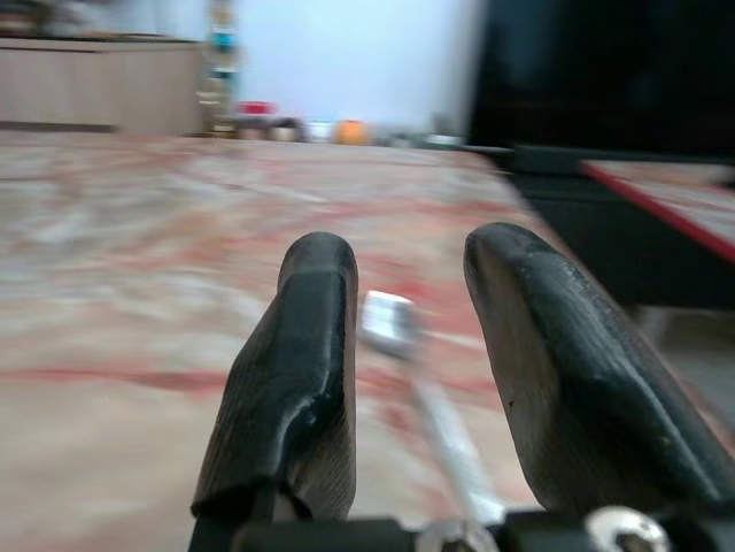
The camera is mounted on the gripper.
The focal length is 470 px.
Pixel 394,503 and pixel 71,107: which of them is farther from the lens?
pixel 71,107
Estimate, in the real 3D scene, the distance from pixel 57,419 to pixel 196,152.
69.8 cm
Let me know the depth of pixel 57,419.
23.8 cm
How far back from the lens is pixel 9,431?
22.9 cm
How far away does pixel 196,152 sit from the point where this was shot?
85.1 cm
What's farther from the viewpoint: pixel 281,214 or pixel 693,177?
pixel 693,177
